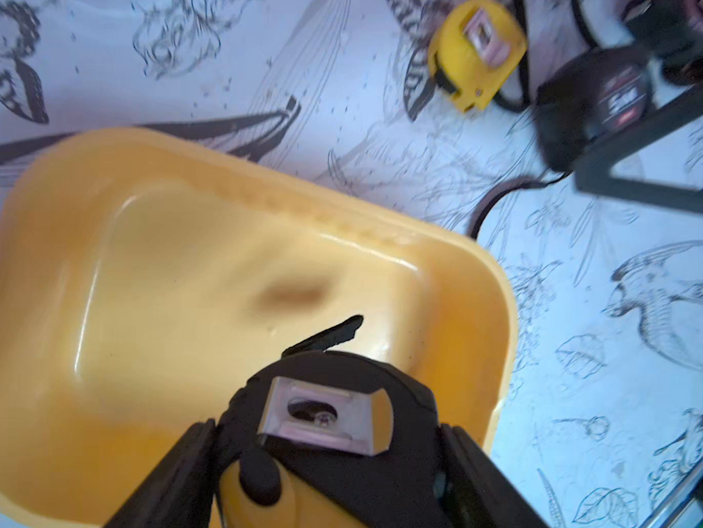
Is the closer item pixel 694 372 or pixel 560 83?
pixel 560 83

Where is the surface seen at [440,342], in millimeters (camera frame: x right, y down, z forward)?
(59, 49, 237)

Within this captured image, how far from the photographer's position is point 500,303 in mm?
189

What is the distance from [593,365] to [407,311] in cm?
16.6

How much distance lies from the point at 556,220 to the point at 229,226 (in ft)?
0.772

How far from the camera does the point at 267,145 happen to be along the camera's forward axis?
20.7cm

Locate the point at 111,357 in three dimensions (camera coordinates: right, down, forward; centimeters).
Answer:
(-13.9, 5.0, 19.2)

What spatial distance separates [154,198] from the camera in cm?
19.2

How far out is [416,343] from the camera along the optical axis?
0.242 meters

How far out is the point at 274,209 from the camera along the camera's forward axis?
0.688 ft

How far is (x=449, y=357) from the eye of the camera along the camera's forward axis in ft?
0.752

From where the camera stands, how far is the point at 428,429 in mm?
86

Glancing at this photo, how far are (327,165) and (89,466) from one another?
199 mm

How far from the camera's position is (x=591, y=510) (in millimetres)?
297

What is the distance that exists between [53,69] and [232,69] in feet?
0.310

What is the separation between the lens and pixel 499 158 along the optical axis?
249 mm

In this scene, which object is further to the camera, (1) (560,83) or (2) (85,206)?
(1) (560,83)

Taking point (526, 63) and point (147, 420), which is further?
point (526, 63)

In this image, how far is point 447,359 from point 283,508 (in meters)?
0.179

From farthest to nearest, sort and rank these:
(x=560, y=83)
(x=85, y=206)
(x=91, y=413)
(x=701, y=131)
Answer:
1. (x=701, y=131)
2. (x=560, y=83)
3. (x=91, y=413)
4. (x=85, y=206)

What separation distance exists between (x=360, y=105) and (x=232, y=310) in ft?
0.480

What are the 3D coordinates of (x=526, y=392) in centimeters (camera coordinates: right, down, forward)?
(13.0, 9.0, 27.1)

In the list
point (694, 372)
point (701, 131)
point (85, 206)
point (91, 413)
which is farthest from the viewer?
point (694, 372)
